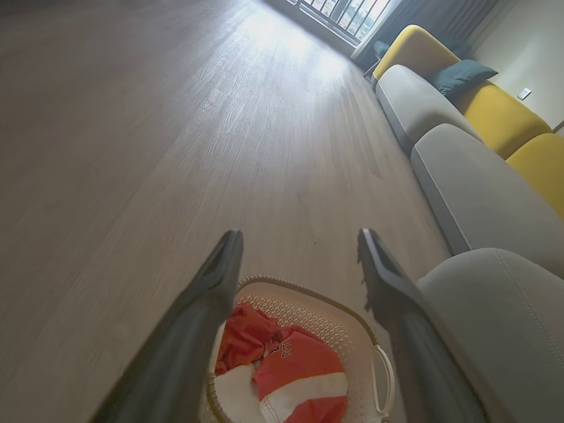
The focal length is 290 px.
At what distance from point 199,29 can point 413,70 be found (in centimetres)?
197.5

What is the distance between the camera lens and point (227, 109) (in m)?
1.144

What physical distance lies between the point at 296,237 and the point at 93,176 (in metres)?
0.518

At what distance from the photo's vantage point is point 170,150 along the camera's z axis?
2.772ft

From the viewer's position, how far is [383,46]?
292.0 cm

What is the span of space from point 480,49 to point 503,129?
167.8cm

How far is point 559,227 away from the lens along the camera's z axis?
3.373 ft

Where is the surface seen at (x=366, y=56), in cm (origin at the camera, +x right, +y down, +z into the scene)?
(98.5, -183.2, 324.4)

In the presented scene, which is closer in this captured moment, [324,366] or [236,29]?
[324,366]

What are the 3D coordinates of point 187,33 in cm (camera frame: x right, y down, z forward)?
(-47.8, -90.5, 146.4)

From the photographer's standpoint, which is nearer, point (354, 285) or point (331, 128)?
point (354, 285)

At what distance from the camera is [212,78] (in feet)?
4.137

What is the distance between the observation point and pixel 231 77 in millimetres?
1366

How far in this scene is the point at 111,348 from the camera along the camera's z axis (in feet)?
1.570

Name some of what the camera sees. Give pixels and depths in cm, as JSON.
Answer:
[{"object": "teal pillow", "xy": [458, 76], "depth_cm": 224.1}, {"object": "basket", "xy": [311, 309], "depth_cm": 55.7}]

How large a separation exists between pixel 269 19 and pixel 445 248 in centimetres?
242.4

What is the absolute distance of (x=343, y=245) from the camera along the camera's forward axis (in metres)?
0.925

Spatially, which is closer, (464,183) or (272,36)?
(464,183)
